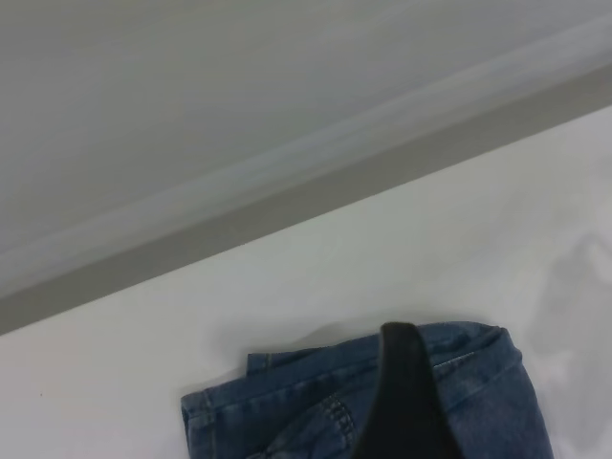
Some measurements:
[request] Given the spot at <174, 268> and the spot at <29, 54>, return the one closer to the camera.
[reply] The spot at <29, 54> is nearer.
[request] How far apart, point to point, are the spot at <74, 426> and the spot at <76, 270>, in cm? Round it.
[reply] ~13 cm
[request] What's the range from the camera to the spot at <568, 382>, in cm? Round it.
[reply] Roughly 48 cm.
[request] What is the distance between the spot at <186, 313> and the spot at <29, 54>, measured point to point, in cm? Round it.
[reply] I get 24 cm.
[request] Estimate the camera's range to the spot at <76, 270>. Report lengths in cm. Round it.
[reply] 51 cm or so.
[request] Can you measure the spot at <141, 434> to the spot at <568, 382>, in cm? Round it.
[reply] About 34 cm apart.
